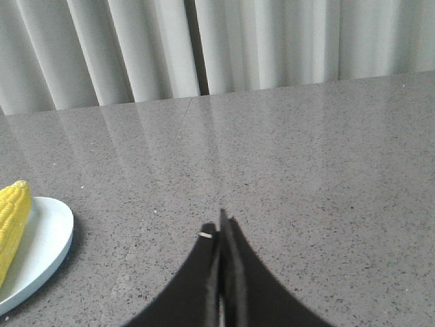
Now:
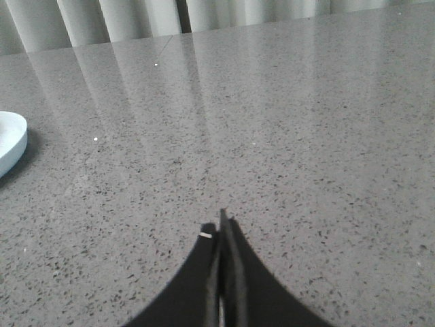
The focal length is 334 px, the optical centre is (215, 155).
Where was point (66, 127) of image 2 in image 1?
[104, 212]
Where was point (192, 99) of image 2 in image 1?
[215, 185]
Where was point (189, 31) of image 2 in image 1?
[207, 94]
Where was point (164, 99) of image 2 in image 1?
[189, 183]
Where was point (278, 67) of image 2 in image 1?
[291, 150]
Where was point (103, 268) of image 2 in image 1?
out of view
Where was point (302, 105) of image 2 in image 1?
[314, 203]
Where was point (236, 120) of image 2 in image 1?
[256, 217]
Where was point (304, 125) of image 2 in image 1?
[316, 228]
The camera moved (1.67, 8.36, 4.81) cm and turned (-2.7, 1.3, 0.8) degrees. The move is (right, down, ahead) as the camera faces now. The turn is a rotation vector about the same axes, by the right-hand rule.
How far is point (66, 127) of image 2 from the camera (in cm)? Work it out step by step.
Match in image 1: (104, 212)
Lens distortion: small
With the camera's turn undone = (104, 212) rotated by (2.7, -1.3, -0.8) degrees = (97, 198)
Shift in y = 198 − 127 = 71 px
Pixels from centre = 198 − 155 = 43 px
Depth = (focal length × move down − pixels from centre × move ahead) / shift = (334 × 8.36 − 43 × 4.81) / 71 = (2792.24 − 206.83) / 71 = 2585.41 / 71 = 36.4 cm
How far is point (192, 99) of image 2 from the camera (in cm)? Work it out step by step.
Match in image 1: (215, 185)
Lens distortion: small
With the camera's turn undone = (215, 185) rotated by (2.7, -1.3, -0.8) degrees = (208, 169)
Shift in y = 169 − 99 = 70 px
Pixels from centre = 169 − 155 = 14 px
Depth = (focal length × move down − pixels from centre × move ahead) / shift = (334 × 8.36 − 14 × 4.81) / 70 = (2792.24 − 67.34) / 70 = 2724.9 / 70 = 38.9 cm
